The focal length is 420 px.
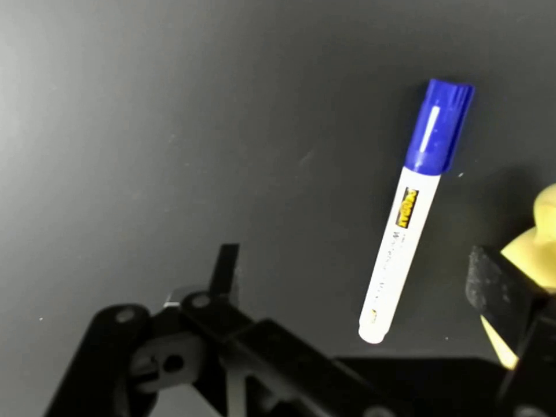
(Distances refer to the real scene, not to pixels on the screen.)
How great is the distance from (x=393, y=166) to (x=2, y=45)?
17.6 centimetres

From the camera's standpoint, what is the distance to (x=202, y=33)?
0.17 m

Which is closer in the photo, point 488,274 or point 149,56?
point 488,274

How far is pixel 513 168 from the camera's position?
190 mm

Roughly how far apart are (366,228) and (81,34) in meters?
0.15

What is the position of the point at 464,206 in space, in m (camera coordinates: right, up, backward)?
(0.087, 0.001, -0.199)

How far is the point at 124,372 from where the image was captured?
8.8 cm

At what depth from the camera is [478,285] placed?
0.501 feet

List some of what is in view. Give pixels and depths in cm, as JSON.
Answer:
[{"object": "blue-capped marker", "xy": [400, 231], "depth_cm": 19.1}]

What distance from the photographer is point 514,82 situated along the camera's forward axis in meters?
0.17

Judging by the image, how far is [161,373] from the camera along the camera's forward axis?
0.11 m

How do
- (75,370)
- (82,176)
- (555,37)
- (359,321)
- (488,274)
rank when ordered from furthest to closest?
1. (359,321)
2. (82,176)
3. (555,37)
4. (488,274)
5. (75,370)

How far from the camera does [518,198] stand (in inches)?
7.69

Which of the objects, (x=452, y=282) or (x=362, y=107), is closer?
(x=362, y=107)

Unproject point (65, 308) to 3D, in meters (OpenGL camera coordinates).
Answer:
(-0.120, -0.057, -0.241)

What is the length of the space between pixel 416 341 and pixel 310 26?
17.3 cm

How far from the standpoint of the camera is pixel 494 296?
0.464ft

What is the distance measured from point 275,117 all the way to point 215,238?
0.226ft
